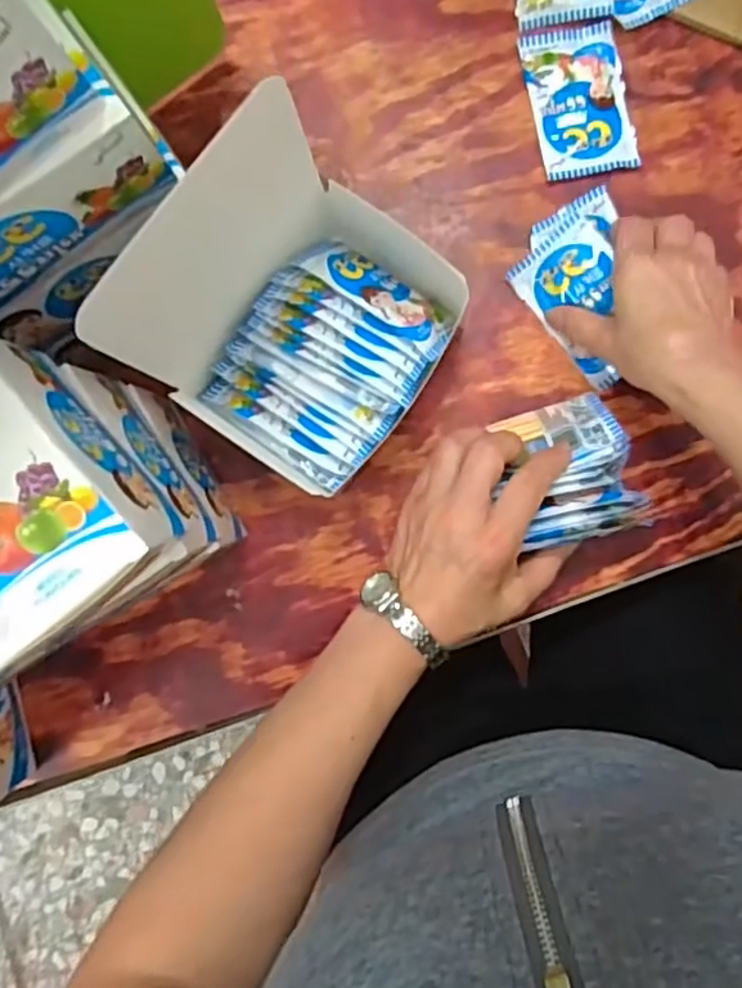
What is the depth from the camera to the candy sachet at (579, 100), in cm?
51.5
